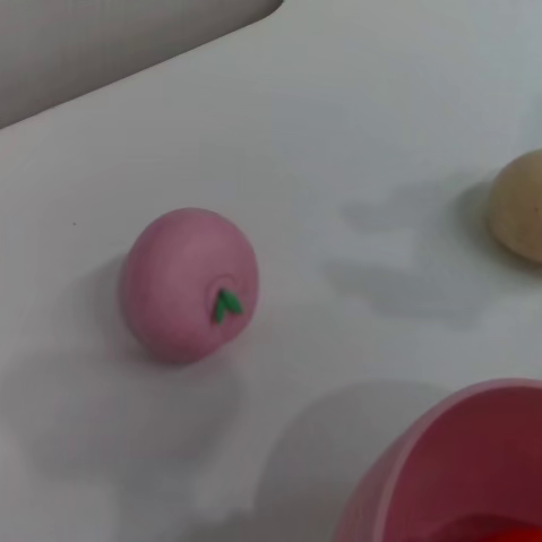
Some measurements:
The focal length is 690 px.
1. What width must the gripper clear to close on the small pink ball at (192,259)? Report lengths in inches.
2.5
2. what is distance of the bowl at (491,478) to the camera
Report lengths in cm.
25.0
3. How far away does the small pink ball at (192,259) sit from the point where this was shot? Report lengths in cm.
28.5
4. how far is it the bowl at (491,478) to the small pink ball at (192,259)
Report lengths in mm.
138
